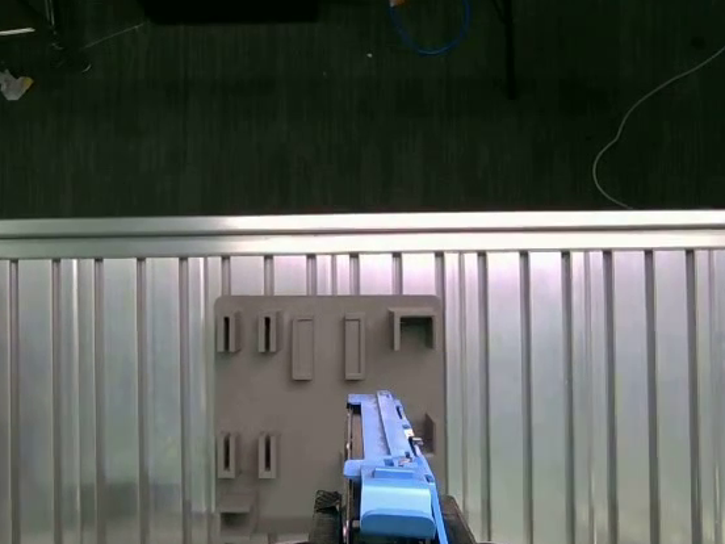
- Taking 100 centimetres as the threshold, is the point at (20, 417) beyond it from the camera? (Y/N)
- N
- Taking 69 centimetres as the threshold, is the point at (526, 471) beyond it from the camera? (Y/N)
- N
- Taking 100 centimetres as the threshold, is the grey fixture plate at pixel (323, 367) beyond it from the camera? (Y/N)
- N
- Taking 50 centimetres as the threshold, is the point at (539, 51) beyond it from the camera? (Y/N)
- Y
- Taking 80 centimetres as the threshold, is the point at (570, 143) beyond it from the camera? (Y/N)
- Y
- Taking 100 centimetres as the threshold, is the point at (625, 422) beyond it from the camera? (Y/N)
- N
